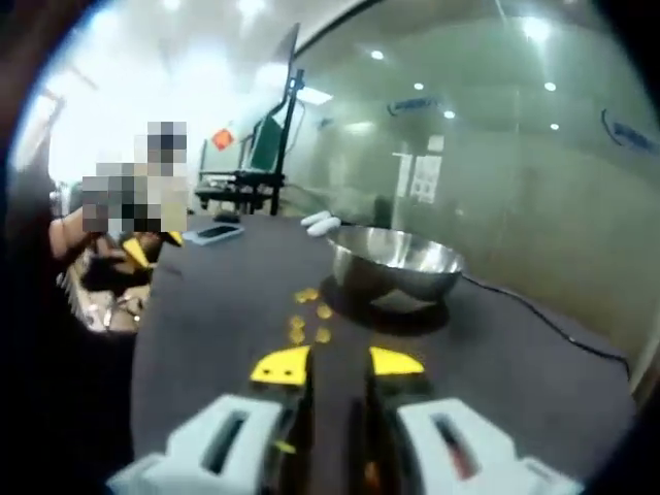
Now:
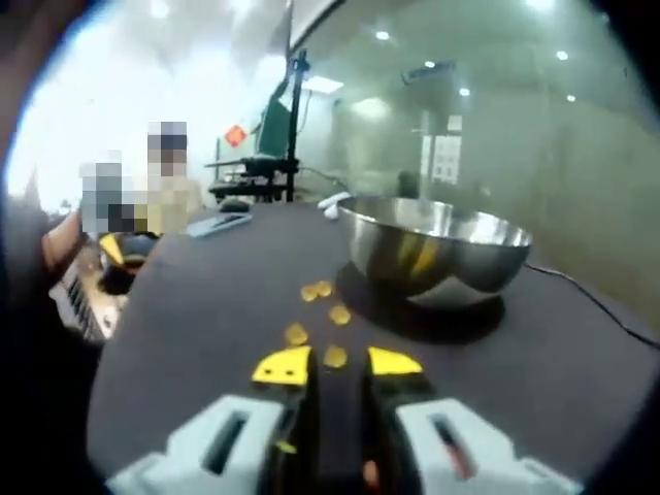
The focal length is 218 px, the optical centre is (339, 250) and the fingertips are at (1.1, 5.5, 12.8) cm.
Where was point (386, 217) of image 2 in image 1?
[359, 244]
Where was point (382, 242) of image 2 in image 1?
[353, 265]
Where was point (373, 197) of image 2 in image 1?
[351, 226]
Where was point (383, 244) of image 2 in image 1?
[354, 266]
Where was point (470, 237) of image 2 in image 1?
[421, 264]
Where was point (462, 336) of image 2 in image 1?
[412, 331]
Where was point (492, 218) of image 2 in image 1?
[440, 247]
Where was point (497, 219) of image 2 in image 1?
[444, 247]
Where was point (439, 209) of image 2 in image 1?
[400, 239]
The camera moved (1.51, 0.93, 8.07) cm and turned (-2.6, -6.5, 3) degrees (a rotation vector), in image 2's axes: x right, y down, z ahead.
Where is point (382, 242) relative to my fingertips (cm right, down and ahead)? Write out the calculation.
In image 1: (353, 265)
Lens distortion: too large to triangulate
Depth ≈ 13.9 cm
Right of the camera = (x - centre x) · depth / focal length = (382 - 339) · 13.9 / 218 = 2.7 cm
Down from the camera = (y - centre y) · depth / focal length = (242 - 250) · 13.9 / 218 = -0.5 cm
From the fingertips = (right, down, depth) - fingertips = (2.7, -0.5, 13.9) - (1.1, 5.5, 12.8) = (1.6, -6.0, 1.1) cm
Would closing now pinch that exact spot? no
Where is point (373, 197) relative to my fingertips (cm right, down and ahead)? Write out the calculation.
In image 1: (351, 226)
Lens distortion: too large to triangulate
Depth ≈ 26.4 cm
Right of the camera ≈ 4.3 cm
Down from the camera ≈ -6.6 cm
From the fingertips = (right, down, depth) - fingertips = (4.3, -6.6, 26.4) - (1.1, 5.5, 12.8) = (3.2, -12.1, 13.6) cm
Would closing now pinch that exact spot? no
